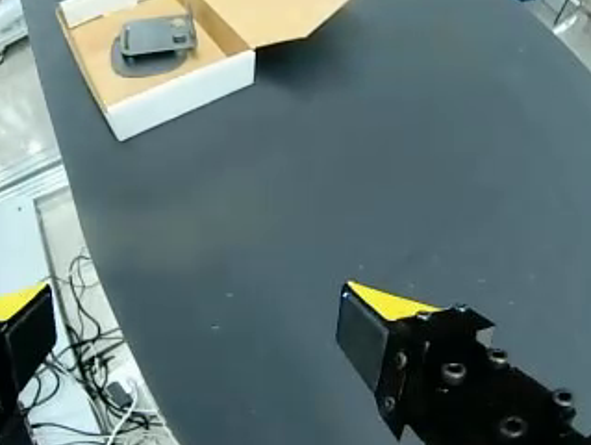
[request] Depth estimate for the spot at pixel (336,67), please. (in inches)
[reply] The depth is 15in.
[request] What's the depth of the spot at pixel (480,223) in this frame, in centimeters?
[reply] 32cm or so.
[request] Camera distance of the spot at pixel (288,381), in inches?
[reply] Estimated at 10in.
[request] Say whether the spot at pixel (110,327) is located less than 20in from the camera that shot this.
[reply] No.
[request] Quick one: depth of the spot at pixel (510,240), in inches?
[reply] Looks like 13in.
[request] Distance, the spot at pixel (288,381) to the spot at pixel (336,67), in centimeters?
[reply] Estimated: 29cm.
